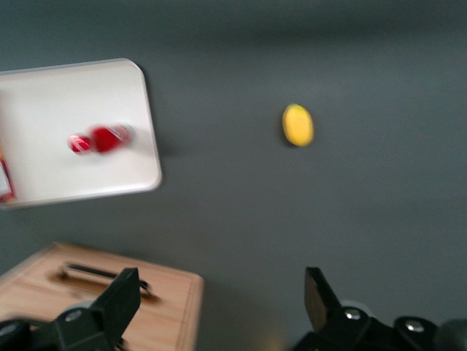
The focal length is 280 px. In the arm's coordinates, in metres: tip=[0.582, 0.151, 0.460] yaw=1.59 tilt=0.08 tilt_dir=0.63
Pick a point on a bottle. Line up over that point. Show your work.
Bottle: at (102, 139)
Spot straight below the gripper: (222, 158)
Error right in the picture ≈ -0.208 m
Error up in the picture ≈ 0.055 m
Picture right, in the arm's axes = (cos(yaw), sin(yaw)) = (cos(1.59), sin(1.59)) = (-0.019, 1.000)
Picture up, in the arm's axes = (-sin(yaw), cos(yaw)) = (-1.000, -0.019)
Move = error right × picture right + error up × picture up = -0.208 × (-0.019, 1.000) + 0.055 × (-1.000, -0.019) = (-0.051, -0.209) m
Goal = tip + move = (0.582, 0.151) + (-0.051, -0.209) = (0.531, -0.058) m
Distance to move = √((-0.051)² + (-0.209)²) = 0.215 m
Lined up already (within 0.02 m)? 0.215 ≥ 0.02, so no
